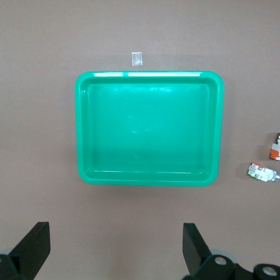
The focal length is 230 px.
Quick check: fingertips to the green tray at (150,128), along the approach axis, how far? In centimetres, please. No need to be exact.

About 39 cm.

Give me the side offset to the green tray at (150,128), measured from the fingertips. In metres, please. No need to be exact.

Something like 0.05 m right.

